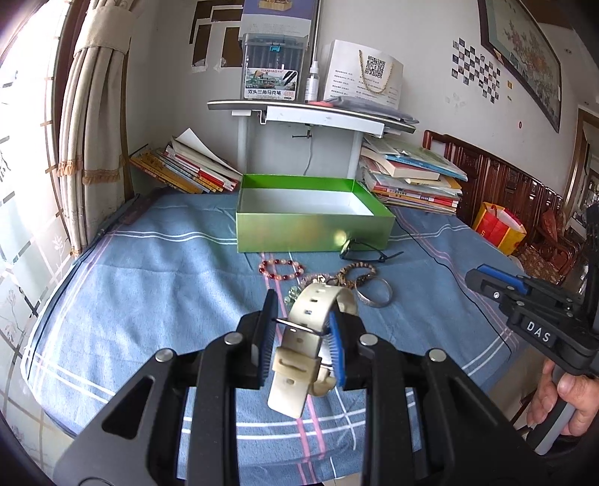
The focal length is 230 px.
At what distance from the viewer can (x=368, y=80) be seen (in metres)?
0.51

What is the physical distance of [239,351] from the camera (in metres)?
0.07

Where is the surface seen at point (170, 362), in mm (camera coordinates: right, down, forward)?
(-41, 40, 58)

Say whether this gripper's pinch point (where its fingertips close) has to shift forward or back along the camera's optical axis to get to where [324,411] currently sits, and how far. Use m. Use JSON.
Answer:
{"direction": "forward", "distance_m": 0.041}

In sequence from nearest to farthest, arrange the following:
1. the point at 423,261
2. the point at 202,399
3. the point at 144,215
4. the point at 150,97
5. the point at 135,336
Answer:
the point at 202,399 → the point at 135,336 → the point at 423,261 → the point at 144,215 → the point at 150,97

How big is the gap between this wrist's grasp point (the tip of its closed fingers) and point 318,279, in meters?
0.21

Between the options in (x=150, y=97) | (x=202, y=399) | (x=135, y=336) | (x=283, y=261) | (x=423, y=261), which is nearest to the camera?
(x=202, y=399)

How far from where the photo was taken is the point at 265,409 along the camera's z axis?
0.555 ft

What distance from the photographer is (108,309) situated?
0.22 m

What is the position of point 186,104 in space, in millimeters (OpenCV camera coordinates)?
(-340, -400, 549)

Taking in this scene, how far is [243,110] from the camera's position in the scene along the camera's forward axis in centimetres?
39.0

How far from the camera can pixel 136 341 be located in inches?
7.87

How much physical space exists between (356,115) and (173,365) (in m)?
0.48

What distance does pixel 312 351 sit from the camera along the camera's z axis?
92mm

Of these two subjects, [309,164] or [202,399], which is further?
[309,164]

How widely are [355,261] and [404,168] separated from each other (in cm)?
31.3

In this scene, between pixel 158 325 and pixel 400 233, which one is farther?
pixel 400 233

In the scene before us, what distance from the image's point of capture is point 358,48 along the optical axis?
0.45m

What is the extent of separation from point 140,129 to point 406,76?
890mm

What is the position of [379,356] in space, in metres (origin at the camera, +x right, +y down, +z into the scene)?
(0.026, 0.038, 0.064)

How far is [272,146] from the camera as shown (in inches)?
26.96

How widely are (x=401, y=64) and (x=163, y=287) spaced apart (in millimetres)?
807

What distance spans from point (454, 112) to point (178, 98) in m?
1.05

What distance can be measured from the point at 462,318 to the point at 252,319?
34.8 cm

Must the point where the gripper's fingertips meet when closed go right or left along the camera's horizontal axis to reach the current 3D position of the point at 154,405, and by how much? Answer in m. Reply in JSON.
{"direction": "left", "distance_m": 0.038}

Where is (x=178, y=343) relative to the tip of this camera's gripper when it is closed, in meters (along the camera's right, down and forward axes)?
(-0.136, 0.085, 0.084)

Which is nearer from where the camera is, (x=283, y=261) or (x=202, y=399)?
(x=202, y=399)
